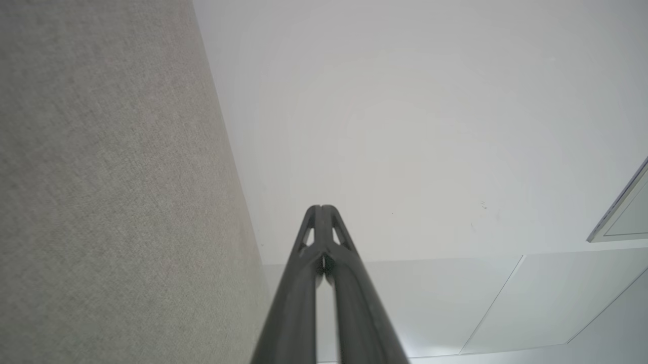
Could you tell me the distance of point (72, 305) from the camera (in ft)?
0.457

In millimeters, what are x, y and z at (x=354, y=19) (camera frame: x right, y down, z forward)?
(57, -268, 428)

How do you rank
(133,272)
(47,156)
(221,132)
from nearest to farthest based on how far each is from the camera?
1. (47,156)
2. (133,272)
3. (221,132)

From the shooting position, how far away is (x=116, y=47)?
176mm

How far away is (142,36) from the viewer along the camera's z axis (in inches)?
8.10

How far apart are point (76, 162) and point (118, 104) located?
2.13 inches

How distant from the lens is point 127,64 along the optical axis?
18.8cm

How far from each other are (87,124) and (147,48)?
0.322ft

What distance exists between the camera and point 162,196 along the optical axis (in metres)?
0.221

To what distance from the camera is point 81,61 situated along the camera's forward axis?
14.9 centimetres

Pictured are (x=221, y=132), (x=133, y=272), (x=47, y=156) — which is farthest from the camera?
(x=221, y=132)

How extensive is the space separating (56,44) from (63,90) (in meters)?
0.026

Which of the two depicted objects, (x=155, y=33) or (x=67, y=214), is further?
(x=155, y=33)

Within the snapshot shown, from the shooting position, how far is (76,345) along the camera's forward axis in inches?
5.55

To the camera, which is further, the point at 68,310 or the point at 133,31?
the point at 133,31

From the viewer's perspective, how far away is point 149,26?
0.216 metres

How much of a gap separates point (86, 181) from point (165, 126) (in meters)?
0.094

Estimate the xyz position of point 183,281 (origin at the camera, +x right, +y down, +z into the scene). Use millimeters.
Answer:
(-138, 108, 245)

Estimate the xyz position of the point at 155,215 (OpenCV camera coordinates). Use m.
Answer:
(-0.141, 0.036, 0.210)

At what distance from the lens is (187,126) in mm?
269

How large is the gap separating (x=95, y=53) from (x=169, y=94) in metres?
0.083
